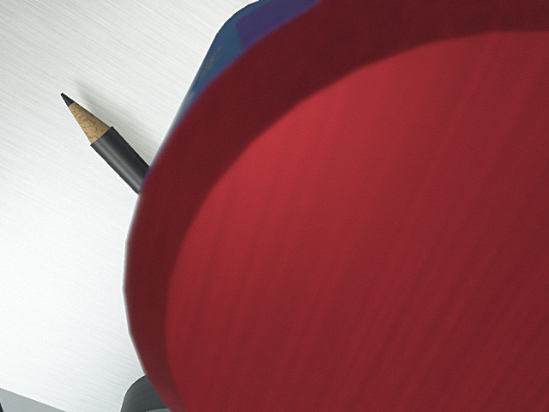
How far is the can seen at 386,213 from where the picture was taken (cm)? Tell me briefly.
=> Somewhere near 3.0 cm.
30 cm: is the spot at pixel 24,187 farther than that from the camera? Answer yes or no.
=> No
At what distance from the camera does the spot at pixel 165,286 appear (cm)? Tell me briefly.
=> Around 3.1 cm.
How far off is the can seen at 386,213 from the spot at pixel 50,378 (cm)? Tell me briefly.
=> Best guess: 22.7 cm.
Camera-to-spot at pixel 102,270 range (cm)? Tell me briefly.
=> It's roughly 18.2 cm from the lens.
Find the depth of the spot at pixel 44,281. I need it in cm. Tell me briefly.
=> It's 18.2 cm away.
